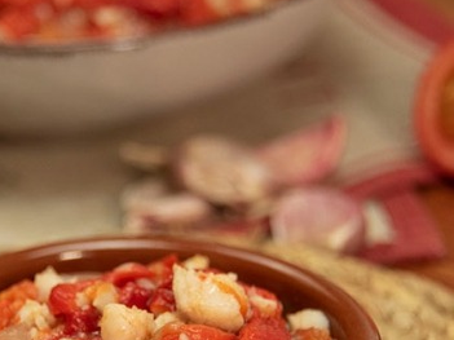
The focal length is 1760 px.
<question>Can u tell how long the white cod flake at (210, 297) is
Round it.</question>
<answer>2 centimetres</answer>
